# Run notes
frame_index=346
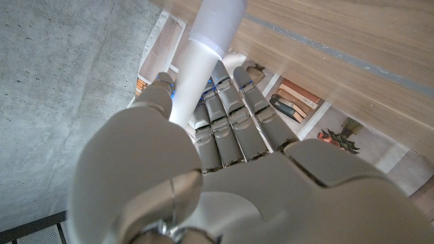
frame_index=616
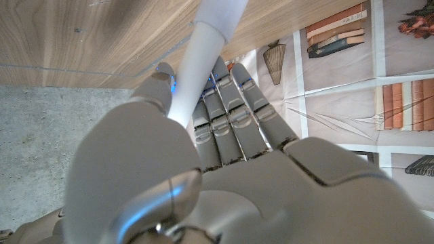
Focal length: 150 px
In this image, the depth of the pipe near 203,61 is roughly 12.0 centimeters.
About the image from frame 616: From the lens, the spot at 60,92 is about 63.6 centimeters away.
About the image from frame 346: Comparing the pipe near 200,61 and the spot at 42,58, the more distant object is the spot at 42,58.
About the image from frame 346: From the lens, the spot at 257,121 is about 11.6 centimeters away.
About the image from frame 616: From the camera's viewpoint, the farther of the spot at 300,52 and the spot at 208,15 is the spot at 300,52.
